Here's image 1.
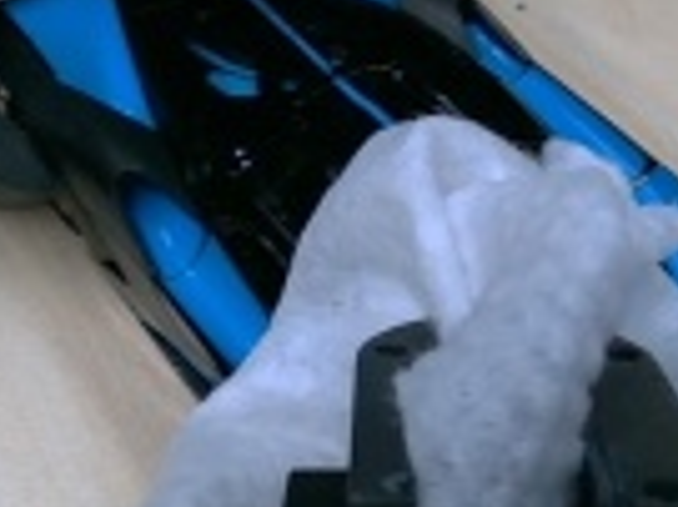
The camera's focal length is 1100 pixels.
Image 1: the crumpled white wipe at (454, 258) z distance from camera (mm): 97
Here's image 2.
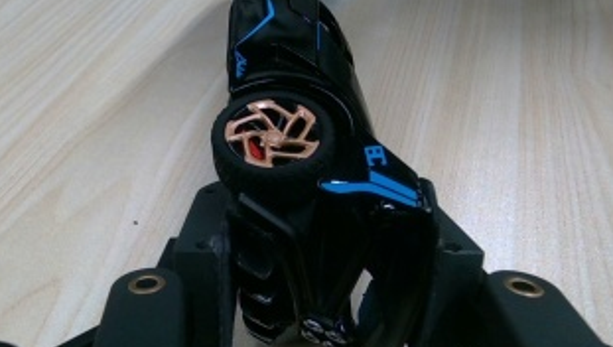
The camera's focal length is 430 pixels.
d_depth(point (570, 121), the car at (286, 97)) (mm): 82
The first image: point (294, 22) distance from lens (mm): 151
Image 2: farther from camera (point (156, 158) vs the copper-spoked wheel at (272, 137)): point (156, 158)
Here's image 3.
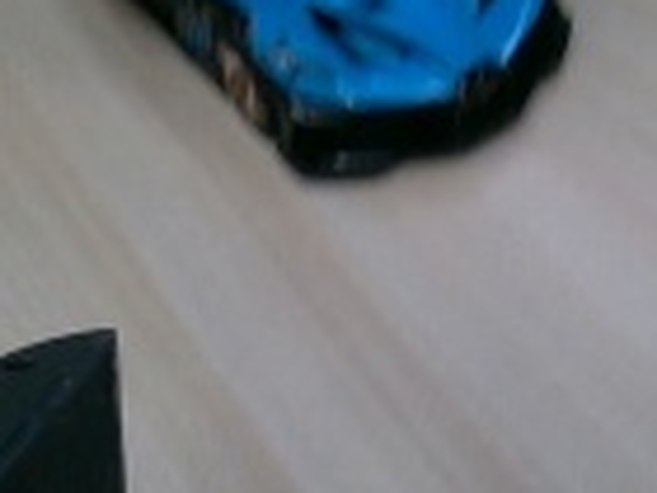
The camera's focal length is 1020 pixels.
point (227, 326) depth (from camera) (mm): 172
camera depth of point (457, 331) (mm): 167
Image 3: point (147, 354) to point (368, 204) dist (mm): 48
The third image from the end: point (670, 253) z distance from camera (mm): 114
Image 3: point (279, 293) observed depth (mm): 176
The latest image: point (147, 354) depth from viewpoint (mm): 171
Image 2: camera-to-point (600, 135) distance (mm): 169
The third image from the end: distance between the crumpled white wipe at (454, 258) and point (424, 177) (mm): 11
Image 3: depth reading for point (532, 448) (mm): 152
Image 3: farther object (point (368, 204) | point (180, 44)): point (180, 44)
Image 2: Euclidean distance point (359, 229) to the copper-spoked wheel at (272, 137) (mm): 25
